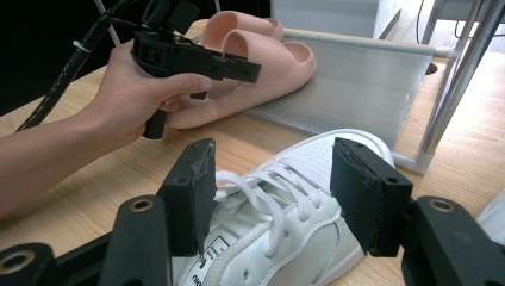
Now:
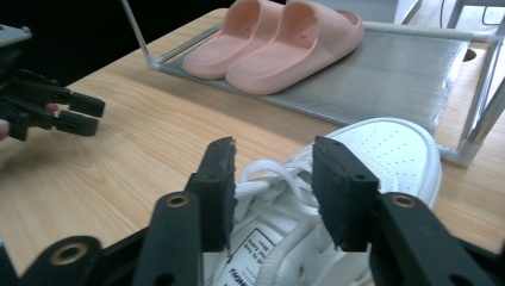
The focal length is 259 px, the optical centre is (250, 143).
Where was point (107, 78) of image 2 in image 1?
[87, 87]
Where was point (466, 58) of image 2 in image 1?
[428, 72]
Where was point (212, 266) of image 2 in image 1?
[178, 272]
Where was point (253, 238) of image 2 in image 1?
[215, 246]
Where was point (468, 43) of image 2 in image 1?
[431, 58]
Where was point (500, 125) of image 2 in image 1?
[454, 135]
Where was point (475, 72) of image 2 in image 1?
[436, 84]
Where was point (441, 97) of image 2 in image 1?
[404, 108]
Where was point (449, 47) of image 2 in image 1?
[414, 61]
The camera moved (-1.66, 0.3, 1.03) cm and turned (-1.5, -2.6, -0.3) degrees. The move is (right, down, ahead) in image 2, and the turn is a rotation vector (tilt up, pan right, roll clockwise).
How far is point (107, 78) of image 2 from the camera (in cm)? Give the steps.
In image 1: (87, 87)
Lens distortion: small
Without the rotation = (87, 87) rotated by (1.5, 2.6, 0.3) degrees = (102, 81)
Parallax in x = 102 − 107 = -5 px, too small to triangulate
Depth by eye ≈ 47.7 cm
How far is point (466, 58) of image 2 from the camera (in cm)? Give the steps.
In image 1: (428, 72)
Lens distortion: small
Without the rotation = (428, 72) rotated by (1.5, 2.6, 0.3) degrees = (448, 63)
Parallax in x = 448 − 466 = -18 px
Pixels from centre = 448 − 250 = 198 px
Depth = (focal length × move right − pixels from centre × move ahead) ÷ parallax = (259 × (-1.66) − 198 × 1.03) ÷ (-18) = (-429.94 − 203.94) ÷ (-18) = -633.88 ÷ (-18) = 35.2 cm
